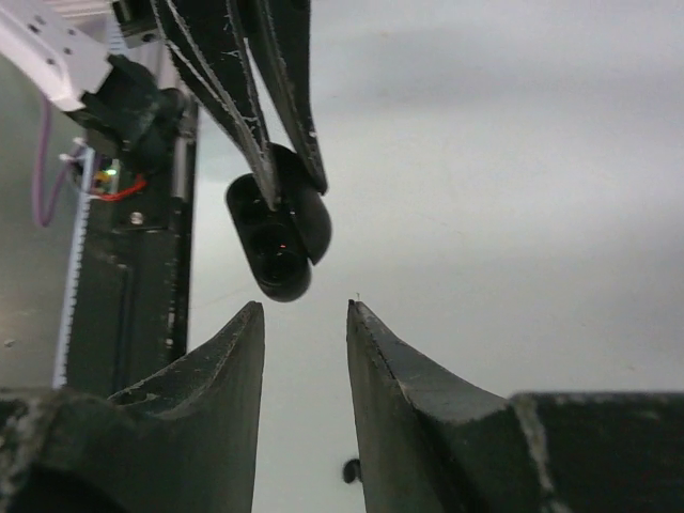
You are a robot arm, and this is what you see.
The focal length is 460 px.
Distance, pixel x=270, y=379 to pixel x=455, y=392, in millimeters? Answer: 424 mm.
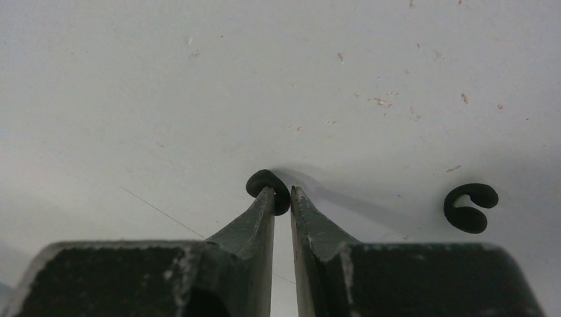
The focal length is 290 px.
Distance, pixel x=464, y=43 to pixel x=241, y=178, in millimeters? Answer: 127 mm.
